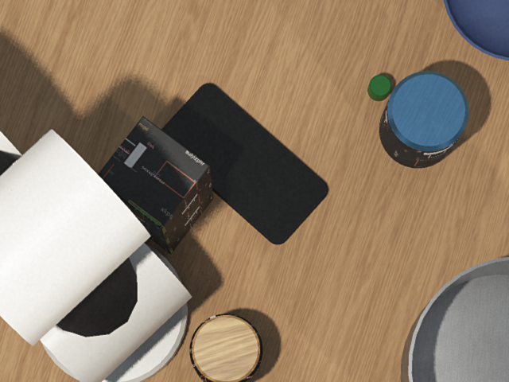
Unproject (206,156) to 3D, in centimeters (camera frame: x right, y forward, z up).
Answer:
(-4.6, 175.5, 3.3)

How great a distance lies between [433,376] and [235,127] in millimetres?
302

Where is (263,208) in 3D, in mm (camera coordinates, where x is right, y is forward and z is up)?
(9, 1749, -16)

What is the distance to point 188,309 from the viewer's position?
1.743 m

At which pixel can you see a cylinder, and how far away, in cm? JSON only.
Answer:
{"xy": [379, 87], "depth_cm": 174.8}

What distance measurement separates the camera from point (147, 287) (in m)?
1.516

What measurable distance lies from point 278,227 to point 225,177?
0.069 metres

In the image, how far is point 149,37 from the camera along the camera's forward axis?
1.779 metres

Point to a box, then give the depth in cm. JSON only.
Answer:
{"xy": [159, 183], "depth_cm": 155.0}

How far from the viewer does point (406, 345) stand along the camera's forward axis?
1693 millimetres

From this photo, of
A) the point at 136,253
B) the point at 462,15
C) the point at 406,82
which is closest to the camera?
the point at 136,253

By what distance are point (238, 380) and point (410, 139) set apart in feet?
0.872

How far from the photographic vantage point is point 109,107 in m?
1.769

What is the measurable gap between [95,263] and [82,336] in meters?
0.214

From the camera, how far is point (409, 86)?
1662mm

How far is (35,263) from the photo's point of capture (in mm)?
1284

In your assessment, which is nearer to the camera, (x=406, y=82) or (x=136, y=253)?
(x=136, y=253)

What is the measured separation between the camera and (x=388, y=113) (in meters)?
1.662

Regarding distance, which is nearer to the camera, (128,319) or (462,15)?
(128,319)
